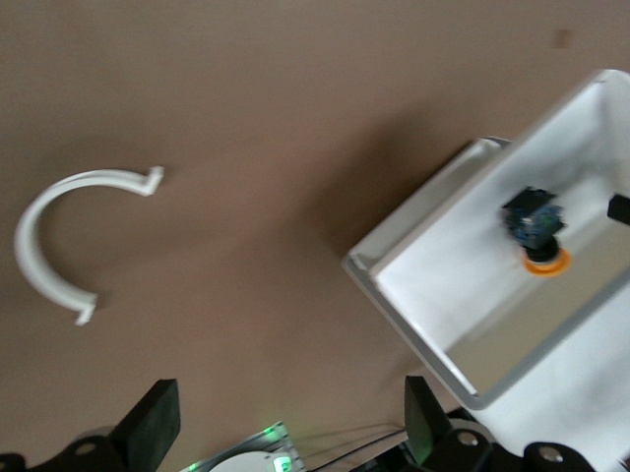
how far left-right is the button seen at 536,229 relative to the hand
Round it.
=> right 8 in
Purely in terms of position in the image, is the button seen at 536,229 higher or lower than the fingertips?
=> higher
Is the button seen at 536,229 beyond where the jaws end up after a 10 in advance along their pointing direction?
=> no
